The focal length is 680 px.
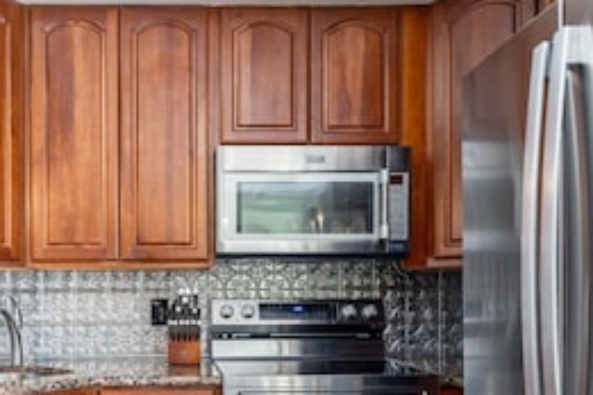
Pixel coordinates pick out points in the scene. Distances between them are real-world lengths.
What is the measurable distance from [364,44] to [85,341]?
1.70m

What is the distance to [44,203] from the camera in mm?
2617

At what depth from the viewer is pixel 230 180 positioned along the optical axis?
2668 millimetres

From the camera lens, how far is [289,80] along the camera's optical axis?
2858 mm

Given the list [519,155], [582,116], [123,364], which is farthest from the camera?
[123,364]

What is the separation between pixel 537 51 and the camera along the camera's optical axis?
1386 mm

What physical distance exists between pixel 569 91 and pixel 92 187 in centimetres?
186

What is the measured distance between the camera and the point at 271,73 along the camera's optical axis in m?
2.85

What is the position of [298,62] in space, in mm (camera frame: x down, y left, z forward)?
(-524, 15, 2873)

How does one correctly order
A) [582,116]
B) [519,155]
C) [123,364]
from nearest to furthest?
[582,116] < [519,155] < [123,364]

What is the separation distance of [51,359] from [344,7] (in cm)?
190

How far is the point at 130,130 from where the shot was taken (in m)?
2.72

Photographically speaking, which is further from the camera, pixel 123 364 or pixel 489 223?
pixel 123 364

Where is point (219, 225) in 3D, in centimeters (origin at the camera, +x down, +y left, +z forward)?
(12, 31, 264)

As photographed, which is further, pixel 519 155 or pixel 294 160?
pixel 294 160

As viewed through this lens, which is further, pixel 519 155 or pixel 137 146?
pixel 137 146

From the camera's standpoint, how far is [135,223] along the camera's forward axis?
2679mm

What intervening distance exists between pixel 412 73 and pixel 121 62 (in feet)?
3.81

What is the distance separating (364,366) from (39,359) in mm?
1380

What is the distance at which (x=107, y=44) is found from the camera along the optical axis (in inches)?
108

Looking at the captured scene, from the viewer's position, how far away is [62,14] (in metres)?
2.74

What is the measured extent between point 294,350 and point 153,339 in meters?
0.62

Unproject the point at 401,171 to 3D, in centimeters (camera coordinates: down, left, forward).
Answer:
(-8, -38, 277)
